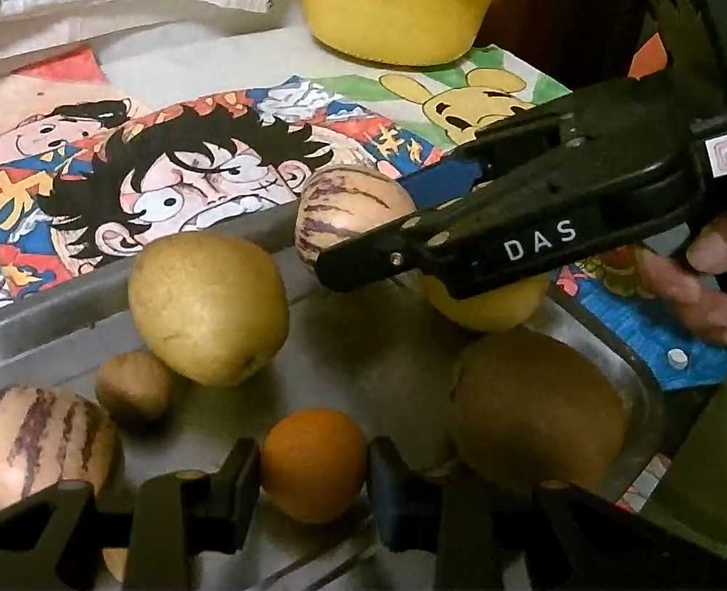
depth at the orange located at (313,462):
14 centimeters
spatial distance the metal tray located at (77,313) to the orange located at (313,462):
14 centimeters
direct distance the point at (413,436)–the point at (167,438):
9 centimeters
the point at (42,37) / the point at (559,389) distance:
47 centimeters
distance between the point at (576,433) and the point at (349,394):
9 centimeters
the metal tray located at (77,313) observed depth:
21 centimeters
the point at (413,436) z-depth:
20 centimeters
